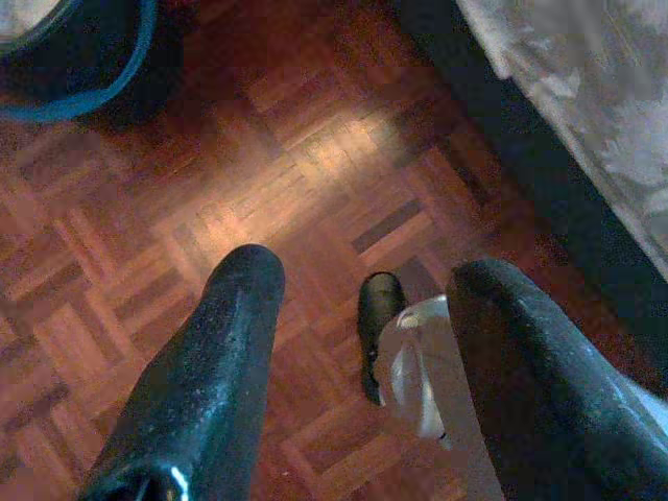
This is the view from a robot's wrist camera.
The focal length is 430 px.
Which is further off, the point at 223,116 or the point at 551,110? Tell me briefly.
The point at 223,116 is farther.
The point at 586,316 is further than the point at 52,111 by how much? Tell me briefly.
It's 12.7 cm deeper.
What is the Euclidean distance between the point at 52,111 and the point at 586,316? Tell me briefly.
approx 78.9 cm
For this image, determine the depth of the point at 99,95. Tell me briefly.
The depth is 51.2 cm.
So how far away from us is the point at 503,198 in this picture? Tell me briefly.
Around 64.2 cm.
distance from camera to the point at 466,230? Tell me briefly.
64.5 cm, roughly.
